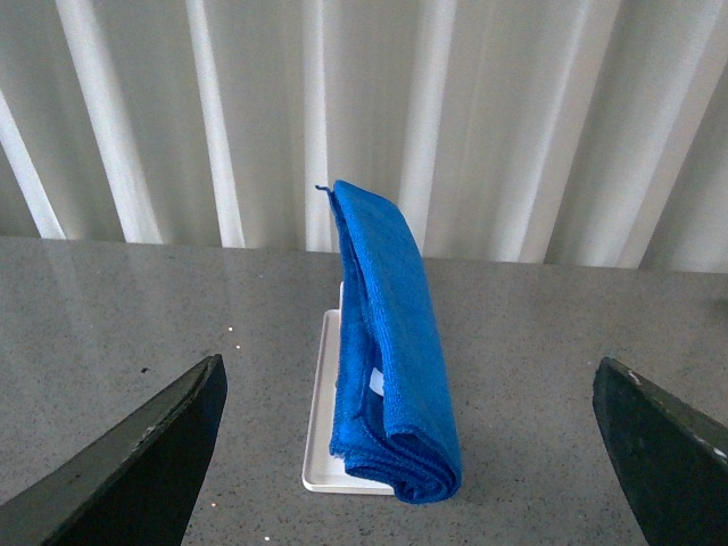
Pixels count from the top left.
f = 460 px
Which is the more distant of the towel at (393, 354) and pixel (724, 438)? The towel at (393, 354) is deeper.
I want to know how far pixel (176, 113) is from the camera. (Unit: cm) The depth is 66.0 centimeters.
